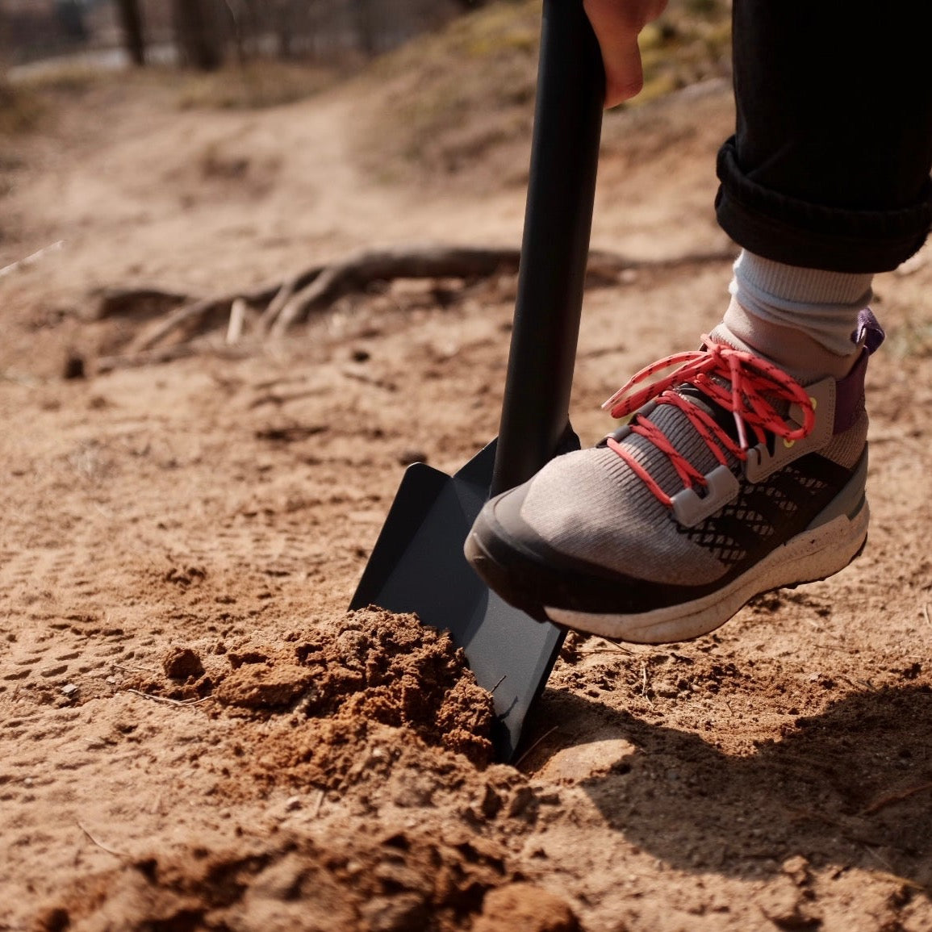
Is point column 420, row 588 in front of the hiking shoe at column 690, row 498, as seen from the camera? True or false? False.
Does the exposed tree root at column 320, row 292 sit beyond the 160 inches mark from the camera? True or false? False.
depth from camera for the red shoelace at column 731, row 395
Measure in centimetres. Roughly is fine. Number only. 102
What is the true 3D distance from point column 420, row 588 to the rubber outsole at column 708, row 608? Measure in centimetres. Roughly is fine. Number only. 23
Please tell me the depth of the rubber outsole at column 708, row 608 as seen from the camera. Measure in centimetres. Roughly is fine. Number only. 101
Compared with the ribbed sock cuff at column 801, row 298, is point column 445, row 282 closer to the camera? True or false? False.
